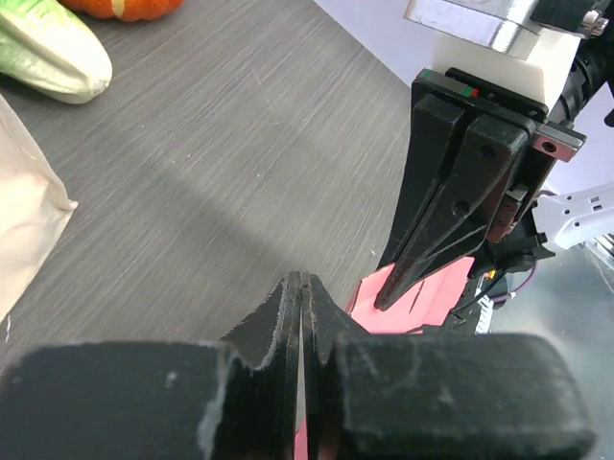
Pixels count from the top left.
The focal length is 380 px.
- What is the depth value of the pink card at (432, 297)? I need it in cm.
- 31.4 cm
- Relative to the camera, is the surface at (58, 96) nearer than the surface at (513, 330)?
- Yes
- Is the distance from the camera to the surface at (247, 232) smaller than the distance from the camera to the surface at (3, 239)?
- No
